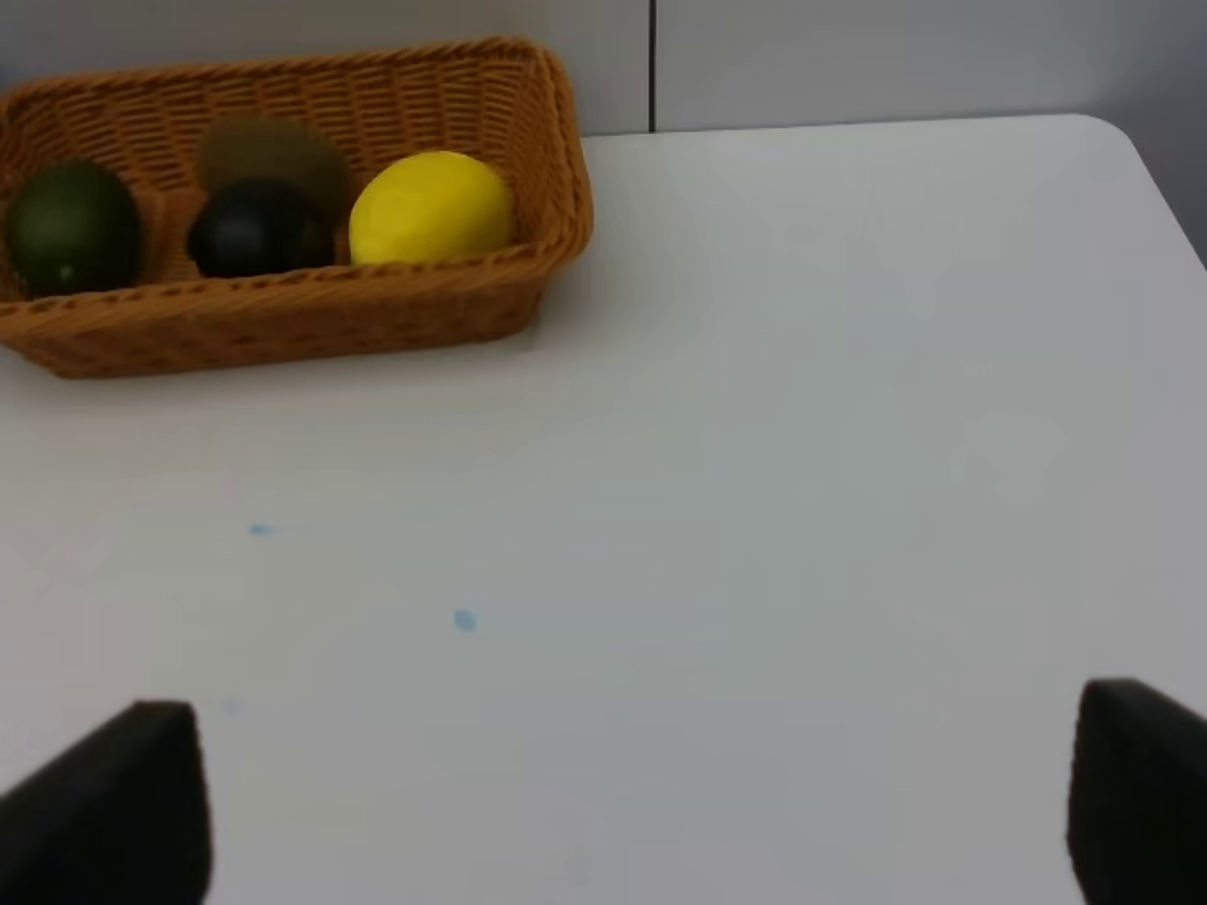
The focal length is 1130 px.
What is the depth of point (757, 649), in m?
0.435
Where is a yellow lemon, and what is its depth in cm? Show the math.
Position in the image: (430, 210)
Endpoints: (354, 209), (512, 204)
Apparent size = √((512 − 354)² + (209 − 204)²) = 158 px
Physical size ≈ 7.4 cm
Distance = focal length × physical size / apparent size = 1130 × 7.4 / 158 = 52.9 cm
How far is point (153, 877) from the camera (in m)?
0.106
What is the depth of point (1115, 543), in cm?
46.2
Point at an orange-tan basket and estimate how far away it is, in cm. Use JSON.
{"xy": [283, 312], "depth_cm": 48.8}
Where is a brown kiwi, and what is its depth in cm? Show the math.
Position in the image: (276, 149)
Endpoints: (198, 142), (355, 183)
Apparent size = √((355 − 198)² + (183 − 142)²) = 162 px
Physical size ≈ 8.7 cm
Distance = focal length × physical size / apparent size = 1130 × 8.7 / 162 = 60.7 cm
